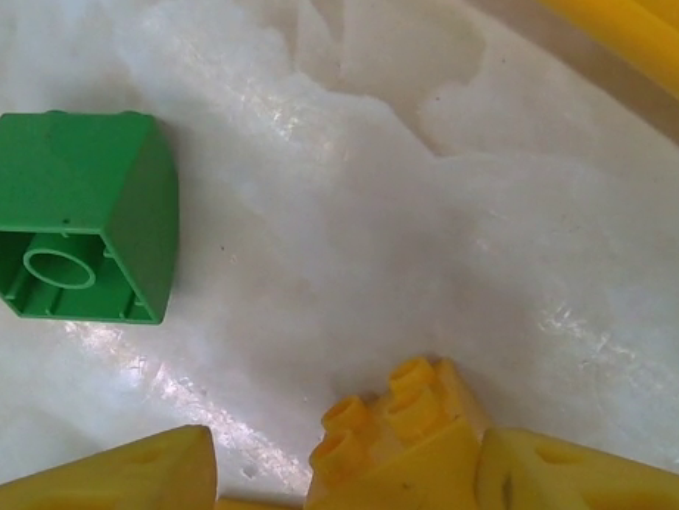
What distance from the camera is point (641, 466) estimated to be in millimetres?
75

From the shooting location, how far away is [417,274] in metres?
0.122

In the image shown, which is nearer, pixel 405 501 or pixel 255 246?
pixel 405 501

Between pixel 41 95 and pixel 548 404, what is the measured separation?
0.128 m

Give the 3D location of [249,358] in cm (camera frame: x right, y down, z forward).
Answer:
(-2.0, 2.3, 12.9)

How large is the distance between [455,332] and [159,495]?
7.1 cm

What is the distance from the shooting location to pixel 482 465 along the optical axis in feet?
0.314

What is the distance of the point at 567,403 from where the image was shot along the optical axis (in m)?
0.123

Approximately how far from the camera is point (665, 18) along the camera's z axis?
7.7 cm

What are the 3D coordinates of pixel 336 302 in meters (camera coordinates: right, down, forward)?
(-0.001, 0.010, 0.125)

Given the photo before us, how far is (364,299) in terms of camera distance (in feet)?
0.407

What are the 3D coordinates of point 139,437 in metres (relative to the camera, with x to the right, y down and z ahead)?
(-0.046, 0.042, 0.134)

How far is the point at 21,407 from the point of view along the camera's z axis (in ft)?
0.448

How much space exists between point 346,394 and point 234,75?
72 mm

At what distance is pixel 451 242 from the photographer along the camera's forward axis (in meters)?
0.120

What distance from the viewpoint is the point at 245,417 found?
0.430 feet

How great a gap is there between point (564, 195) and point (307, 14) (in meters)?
0.064

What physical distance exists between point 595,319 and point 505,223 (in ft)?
0.090

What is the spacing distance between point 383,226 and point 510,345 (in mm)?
37

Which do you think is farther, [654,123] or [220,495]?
[220,495]
